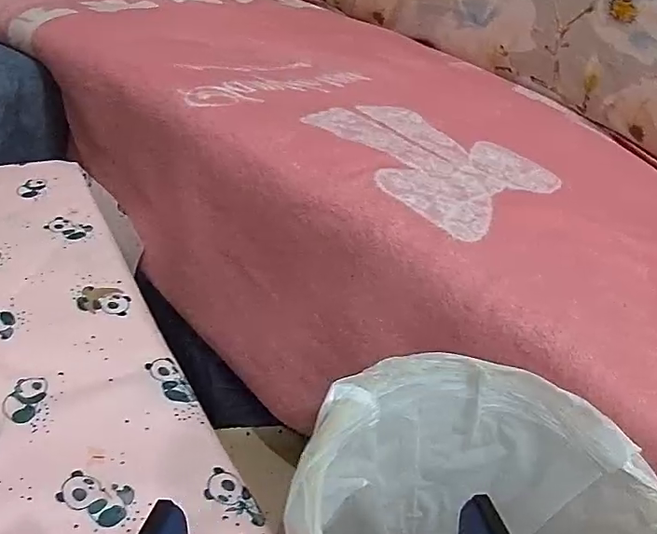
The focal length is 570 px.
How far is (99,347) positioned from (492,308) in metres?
0.269

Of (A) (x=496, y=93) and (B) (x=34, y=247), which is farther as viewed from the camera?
(A) (x=496, y=93)

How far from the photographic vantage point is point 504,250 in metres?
0.457

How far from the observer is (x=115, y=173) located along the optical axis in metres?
0.631

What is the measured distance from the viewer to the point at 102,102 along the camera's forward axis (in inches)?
24.10

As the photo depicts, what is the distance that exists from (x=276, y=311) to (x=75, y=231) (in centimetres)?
19.8

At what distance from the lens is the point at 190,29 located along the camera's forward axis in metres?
0.736

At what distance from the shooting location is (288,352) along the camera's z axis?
519 millimetres

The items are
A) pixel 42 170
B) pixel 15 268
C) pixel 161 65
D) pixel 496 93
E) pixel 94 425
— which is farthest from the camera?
pixel 496 93

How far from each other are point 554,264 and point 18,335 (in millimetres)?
414

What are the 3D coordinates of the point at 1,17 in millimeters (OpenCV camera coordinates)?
(-498, -411, 731)

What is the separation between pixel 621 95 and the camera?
883 mm

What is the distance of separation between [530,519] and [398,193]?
282 millimetres

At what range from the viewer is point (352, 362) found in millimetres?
476

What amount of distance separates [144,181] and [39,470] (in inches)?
16.16

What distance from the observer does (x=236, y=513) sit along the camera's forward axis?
251 mm

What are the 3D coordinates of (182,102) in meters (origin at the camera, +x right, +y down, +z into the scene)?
(-0.142, -0.165, 0.541)

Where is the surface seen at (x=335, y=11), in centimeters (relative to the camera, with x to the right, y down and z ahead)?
(1.6, -56.7, 118.1)

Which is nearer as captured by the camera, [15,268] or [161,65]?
[15,268]

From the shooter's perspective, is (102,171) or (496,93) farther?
(496,93)

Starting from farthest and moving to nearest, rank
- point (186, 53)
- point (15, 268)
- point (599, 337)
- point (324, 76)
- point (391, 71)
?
point (391, 71) > point (324, 76) > point (186, 53) > point (599, 337) > point (15, 268)

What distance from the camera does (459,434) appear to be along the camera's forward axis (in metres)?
0.387

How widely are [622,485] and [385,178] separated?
30.6 centimetres
